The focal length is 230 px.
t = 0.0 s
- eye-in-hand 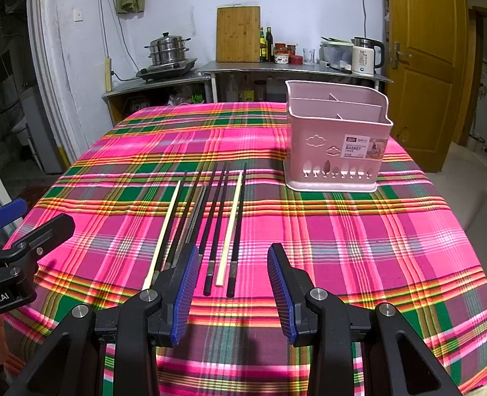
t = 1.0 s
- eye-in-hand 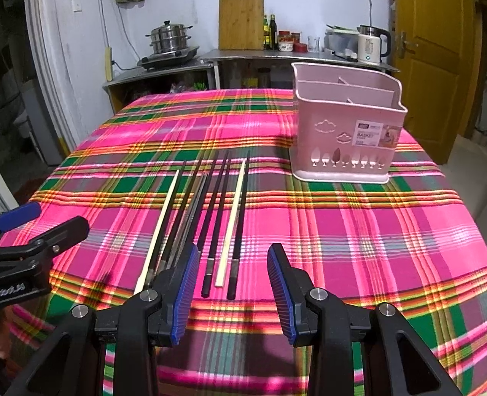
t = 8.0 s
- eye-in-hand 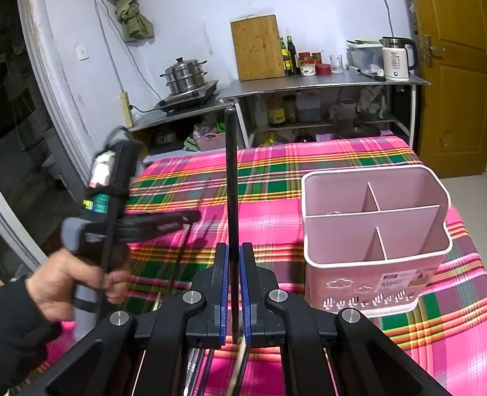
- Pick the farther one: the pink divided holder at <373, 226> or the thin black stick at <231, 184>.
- The pink divided holder.
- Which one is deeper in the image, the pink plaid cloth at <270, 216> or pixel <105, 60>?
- Pixel <105, 60>.
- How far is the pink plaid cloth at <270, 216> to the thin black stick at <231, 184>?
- Approx. 30.8 cm.
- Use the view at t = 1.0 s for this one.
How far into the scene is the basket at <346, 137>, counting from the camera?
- Approx. 26.4 cm.
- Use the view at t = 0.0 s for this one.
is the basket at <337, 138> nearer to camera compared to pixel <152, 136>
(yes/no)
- Yes.
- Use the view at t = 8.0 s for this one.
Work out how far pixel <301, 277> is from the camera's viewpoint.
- Approx. 29.5 cm.
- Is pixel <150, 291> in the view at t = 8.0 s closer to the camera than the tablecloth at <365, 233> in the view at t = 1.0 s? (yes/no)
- No.
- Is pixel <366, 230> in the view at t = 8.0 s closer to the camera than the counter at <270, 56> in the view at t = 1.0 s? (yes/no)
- Yes.
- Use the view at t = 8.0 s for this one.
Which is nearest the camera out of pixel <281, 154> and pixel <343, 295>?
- Pixel <343, 295>.
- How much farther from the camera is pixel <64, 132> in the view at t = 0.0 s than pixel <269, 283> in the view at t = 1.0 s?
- 87.3 cm.
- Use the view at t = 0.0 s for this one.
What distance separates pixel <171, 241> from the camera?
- Approx. 27.2 cm.
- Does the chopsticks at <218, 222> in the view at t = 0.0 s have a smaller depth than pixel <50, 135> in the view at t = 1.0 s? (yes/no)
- Yes.
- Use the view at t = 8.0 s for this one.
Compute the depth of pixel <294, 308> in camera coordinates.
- Approx. 7.5 cm.
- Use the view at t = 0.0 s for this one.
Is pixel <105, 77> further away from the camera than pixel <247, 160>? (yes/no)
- Yes.
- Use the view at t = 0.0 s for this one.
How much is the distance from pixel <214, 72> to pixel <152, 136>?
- Approx. 89.9 cm.
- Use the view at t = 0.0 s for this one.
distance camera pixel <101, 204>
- Approx. 33.0 cm.
